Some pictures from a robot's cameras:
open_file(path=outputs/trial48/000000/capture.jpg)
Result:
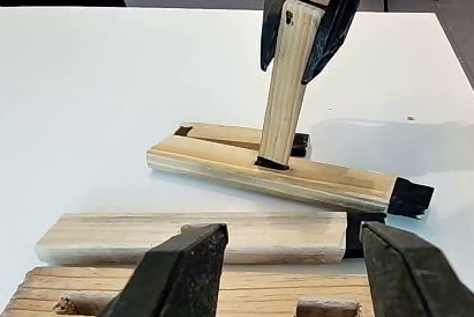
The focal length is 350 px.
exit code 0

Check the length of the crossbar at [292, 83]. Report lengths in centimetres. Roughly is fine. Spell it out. Twelve centimetres
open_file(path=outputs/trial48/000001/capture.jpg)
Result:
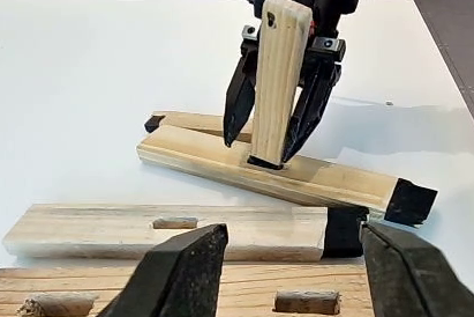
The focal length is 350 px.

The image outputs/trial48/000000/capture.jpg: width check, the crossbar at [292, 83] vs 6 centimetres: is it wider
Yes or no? No
